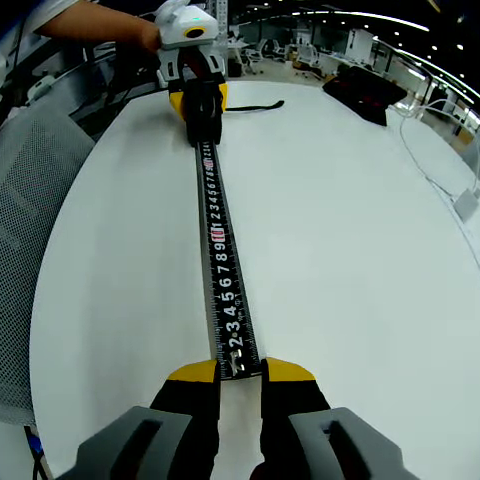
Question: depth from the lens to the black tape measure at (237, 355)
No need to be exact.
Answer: I'd say 11 centimetres.

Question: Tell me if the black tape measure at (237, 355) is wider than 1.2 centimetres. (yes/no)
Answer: yes

